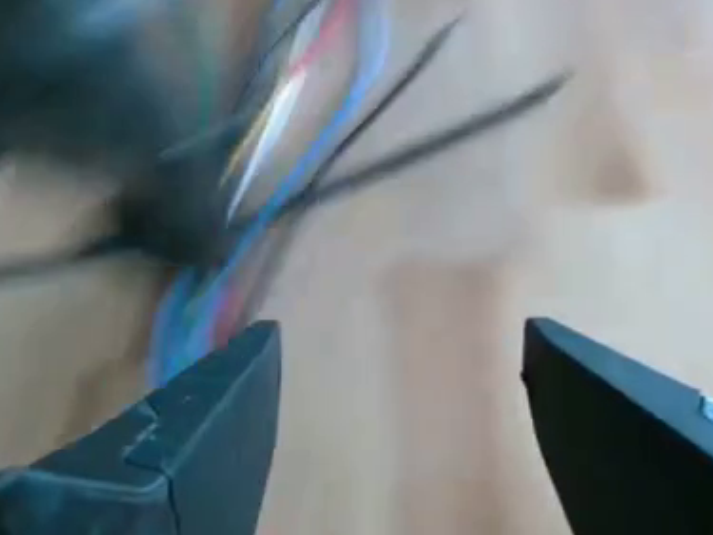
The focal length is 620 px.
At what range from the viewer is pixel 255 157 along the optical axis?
21.4cm

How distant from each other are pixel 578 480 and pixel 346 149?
15.0 cm

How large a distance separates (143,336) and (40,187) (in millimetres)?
74

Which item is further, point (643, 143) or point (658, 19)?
point (658, 19)

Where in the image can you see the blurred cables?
(284, 101)

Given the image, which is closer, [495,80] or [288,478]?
[288,478]

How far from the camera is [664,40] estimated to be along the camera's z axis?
0.777ft

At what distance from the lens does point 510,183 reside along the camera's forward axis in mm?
204

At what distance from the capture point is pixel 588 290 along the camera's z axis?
0.599 feet

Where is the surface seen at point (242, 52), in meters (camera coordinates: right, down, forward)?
(-0.046, -0.086, 0.243)

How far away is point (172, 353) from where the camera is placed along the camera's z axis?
0.580 feet

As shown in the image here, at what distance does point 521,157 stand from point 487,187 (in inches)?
0.72

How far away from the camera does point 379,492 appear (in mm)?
156

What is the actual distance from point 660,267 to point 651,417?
0.430 feet

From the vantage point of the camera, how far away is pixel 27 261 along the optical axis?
195 mm

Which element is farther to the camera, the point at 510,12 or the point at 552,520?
the point at 510,12

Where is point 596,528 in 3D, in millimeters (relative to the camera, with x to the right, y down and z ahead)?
(32, 34, 82)

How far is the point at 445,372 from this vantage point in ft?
0.56
